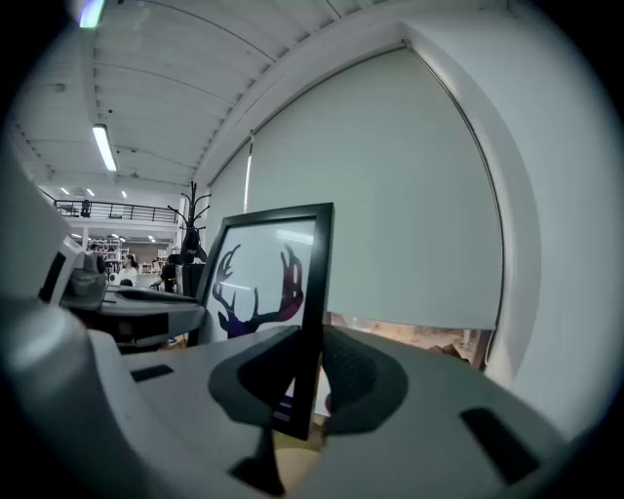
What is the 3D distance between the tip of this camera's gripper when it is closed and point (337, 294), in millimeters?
646

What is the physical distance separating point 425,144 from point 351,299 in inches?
31.19

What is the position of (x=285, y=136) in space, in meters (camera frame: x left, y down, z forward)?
(0.245, -0.941, 1.008)

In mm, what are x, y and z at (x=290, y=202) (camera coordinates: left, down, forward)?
(166, -331, 937)

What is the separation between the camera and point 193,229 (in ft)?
3.054

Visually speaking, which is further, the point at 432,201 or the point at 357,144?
the point at 357,144

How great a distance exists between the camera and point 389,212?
58.2 cm

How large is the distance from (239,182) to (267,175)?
549 millimetres

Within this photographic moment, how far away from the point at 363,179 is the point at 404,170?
19.3 cm

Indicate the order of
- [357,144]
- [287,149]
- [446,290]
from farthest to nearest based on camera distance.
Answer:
[287,149] > [357,144] > [446,290]

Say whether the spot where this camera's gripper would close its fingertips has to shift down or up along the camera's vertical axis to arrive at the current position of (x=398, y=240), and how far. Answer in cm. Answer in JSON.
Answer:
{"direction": "up", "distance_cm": 10.2}

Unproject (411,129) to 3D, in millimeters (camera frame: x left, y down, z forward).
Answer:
(-452, -575, 492)

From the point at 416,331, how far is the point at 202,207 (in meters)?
3.238

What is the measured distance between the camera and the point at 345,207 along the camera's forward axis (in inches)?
27.73

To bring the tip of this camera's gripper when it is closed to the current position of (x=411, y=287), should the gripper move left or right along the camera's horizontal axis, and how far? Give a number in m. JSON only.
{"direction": "right", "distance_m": 0.397}

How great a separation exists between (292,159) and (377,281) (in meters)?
0.967

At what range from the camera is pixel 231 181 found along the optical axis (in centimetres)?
155.4

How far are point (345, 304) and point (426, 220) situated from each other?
20.47 inches

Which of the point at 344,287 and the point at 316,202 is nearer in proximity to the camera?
the point at 344,287

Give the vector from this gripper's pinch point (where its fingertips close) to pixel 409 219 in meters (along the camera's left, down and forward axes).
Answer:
(-0.390, -0.185, 0.428)

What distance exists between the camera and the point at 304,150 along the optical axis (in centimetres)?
87.3

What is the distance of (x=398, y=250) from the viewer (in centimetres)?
56.1

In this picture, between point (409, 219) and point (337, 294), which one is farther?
point (337, 294)

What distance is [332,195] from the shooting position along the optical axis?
74.8 centimetres

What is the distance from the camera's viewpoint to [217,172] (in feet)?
6.243

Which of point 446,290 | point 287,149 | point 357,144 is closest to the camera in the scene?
point 446,290

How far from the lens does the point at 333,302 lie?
28.75 inches
